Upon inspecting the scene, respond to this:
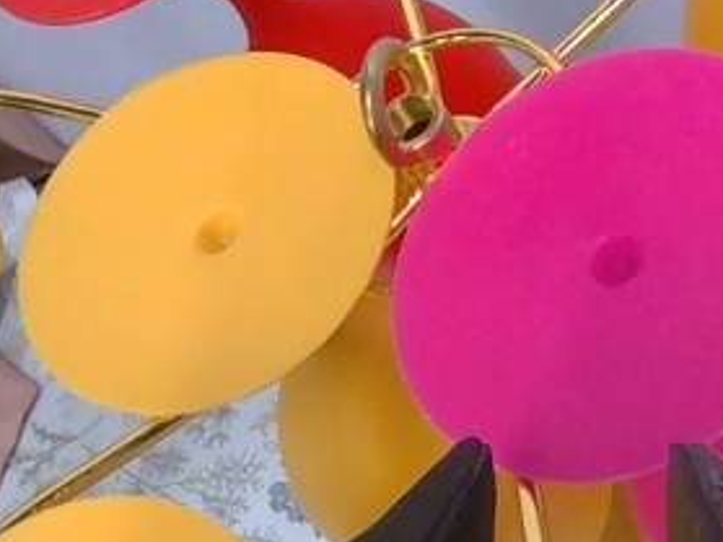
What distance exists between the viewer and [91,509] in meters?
0.176

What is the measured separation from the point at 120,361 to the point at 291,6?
4.92 inches

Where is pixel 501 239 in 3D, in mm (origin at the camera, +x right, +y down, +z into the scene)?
(23, -5, 180)

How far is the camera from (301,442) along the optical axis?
0.297 meters

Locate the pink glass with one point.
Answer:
(620, 252)

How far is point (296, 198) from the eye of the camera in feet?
0.690

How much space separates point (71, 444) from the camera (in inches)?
26.26

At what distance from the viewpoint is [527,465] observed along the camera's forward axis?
164 mm

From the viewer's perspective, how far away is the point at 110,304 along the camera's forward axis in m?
0.216

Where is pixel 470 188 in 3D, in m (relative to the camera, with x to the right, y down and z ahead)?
(0.019, -0.014, 0.187)

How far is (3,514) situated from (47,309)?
48.6cm

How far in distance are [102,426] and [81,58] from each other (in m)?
0.205

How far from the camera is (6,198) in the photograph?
29.78 inches

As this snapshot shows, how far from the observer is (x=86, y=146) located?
23.7 centimetres
